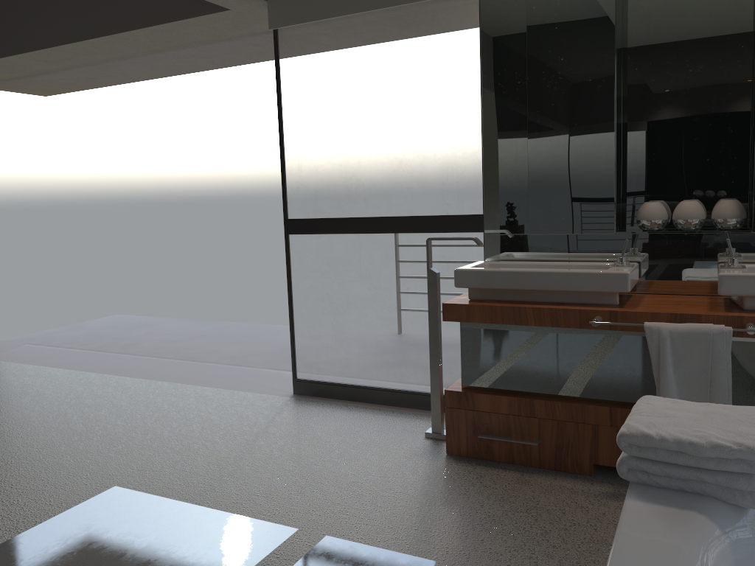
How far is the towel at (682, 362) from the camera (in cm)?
242.7
